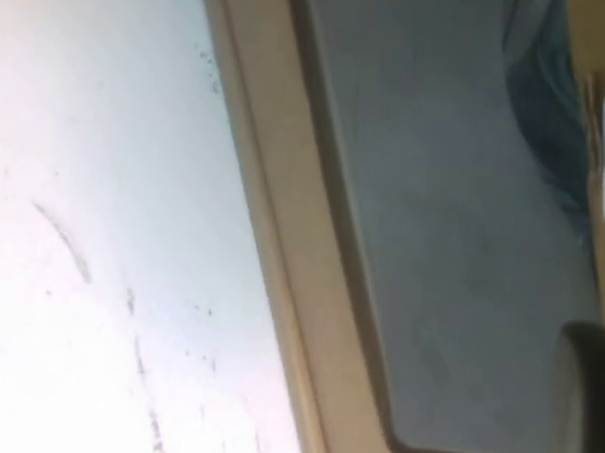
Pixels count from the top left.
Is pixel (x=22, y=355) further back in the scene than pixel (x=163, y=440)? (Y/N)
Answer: N
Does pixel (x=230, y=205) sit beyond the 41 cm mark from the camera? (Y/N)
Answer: N
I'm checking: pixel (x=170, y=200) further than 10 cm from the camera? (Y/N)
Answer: Y
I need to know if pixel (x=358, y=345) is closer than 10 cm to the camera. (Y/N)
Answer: N
